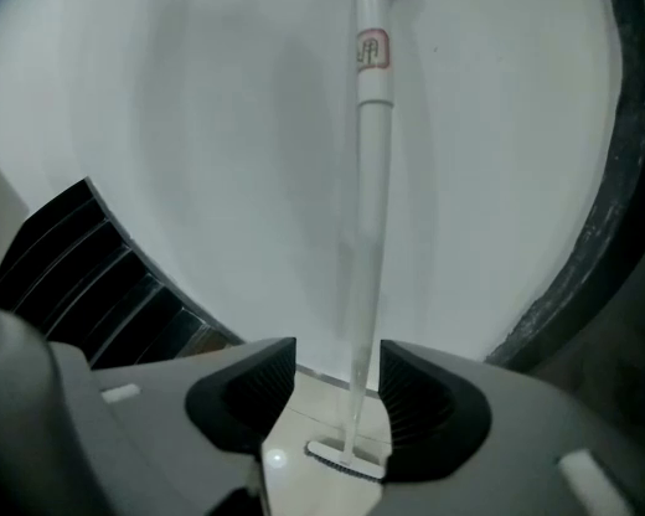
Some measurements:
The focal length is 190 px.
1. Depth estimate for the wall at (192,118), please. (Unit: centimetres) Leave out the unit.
20.1
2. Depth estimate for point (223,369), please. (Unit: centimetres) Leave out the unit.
6.8
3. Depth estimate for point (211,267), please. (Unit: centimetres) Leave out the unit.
42.1
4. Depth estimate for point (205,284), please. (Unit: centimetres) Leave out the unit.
50.8
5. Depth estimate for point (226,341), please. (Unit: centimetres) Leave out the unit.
72.6
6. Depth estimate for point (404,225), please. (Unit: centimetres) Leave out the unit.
17.8
